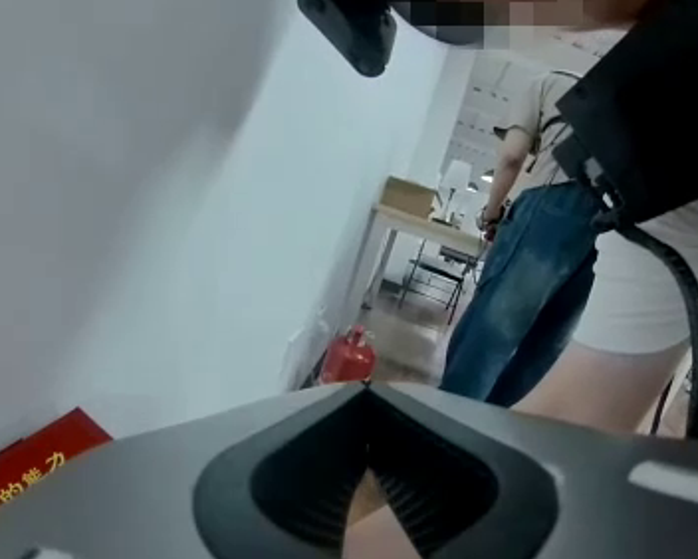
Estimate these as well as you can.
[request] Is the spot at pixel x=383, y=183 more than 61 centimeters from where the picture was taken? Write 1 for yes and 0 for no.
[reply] 1
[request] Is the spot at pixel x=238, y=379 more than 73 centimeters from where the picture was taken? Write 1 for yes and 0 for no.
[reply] 0
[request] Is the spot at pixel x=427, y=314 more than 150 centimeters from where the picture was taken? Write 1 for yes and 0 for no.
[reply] 1
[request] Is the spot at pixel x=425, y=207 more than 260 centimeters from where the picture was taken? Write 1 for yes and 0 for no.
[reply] 0
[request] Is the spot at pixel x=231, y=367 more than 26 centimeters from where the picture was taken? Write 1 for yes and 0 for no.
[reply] 1
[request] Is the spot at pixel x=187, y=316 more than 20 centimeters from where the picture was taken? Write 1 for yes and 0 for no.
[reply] 1
